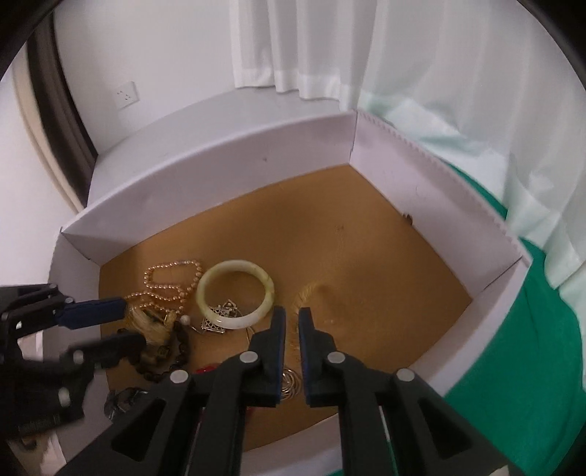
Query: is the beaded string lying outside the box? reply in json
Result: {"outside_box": false, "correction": "the beaded string is inside the box"}
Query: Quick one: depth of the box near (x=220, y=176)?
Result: 10.7 inches.
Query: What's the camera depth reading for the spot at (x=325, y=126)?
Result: 11.1 inches.
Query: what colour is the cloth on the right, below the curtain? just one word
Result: green
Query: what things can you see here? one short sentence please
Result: there's an open box with a bangle, a beaded string and other jewelry-like bits in it, plus curtains, a wall outlet and black gripper parts.
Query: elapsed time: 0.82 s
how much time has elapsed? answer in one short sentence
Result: 0.82 s has elapsed.
